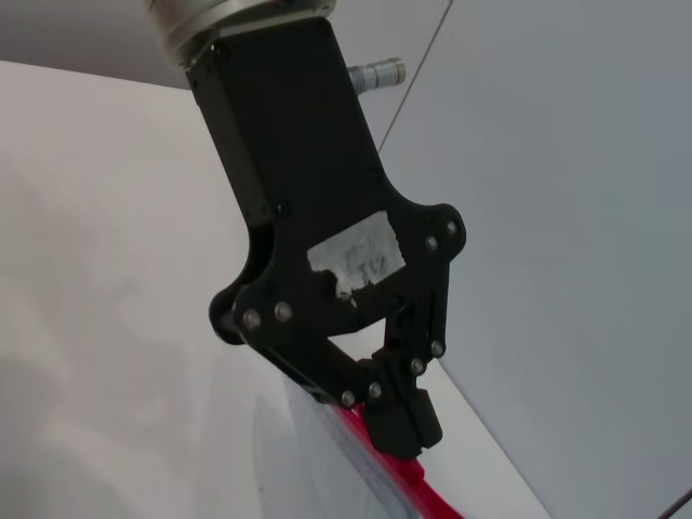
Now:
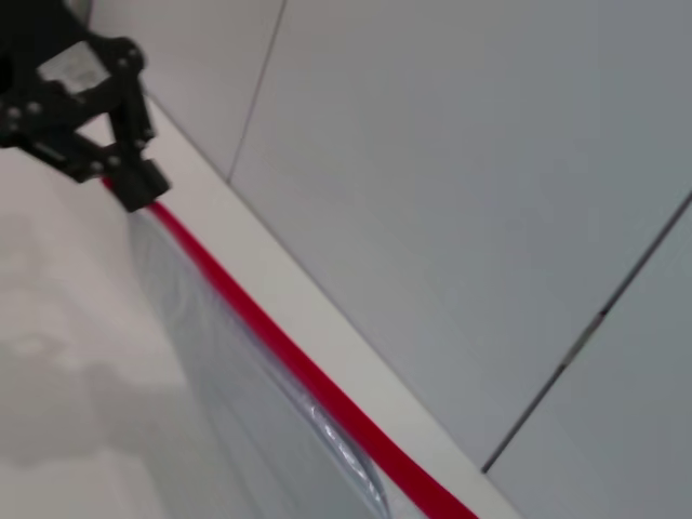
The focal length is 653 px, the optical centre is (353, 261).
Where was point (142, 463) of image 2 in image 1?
out of view
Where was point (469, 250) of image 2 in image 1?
[613, 341]
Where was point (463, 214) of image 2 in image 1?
[610, 301]
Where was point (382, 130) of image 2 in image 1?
[524, 199]
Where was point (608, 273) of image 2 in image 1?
out of view
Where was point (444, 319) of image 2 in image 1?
[575, 409]
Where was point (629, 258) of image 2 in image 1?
out of view
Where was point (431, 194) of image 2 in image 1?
[574, 274]
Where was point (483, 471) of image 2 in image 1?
out of view
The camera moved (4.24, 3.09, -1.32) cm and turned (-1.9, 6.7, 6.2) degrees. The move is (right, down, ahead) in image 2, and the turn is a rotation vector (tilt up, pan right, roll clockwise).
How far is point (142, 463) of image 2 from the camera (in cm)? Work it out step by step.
Same point in image 1: out of view, so can't triangulate
Estimated depth ≈ 37.0 cm
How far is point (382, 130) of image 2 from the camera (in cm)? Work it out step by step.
Same point in image 1: (524, 199)
Lens distortion: small
Corrected for the turn = (524, 199) rotated by (1.9, -6.7, -6.2) degrees = (437, 165)
Parallax in x = 437 - 382 = 55 px
Pixels from centre = 437 - 353 = 84 px
Depth = (focal length × move right - pixels from centre × move ahead) / parallax = (653 × 4.24 - 84 × (-1.32)) / 55 = (2768.72 - (-110.88)) / 55 = 2879.6 / 55 = 52.4 cm
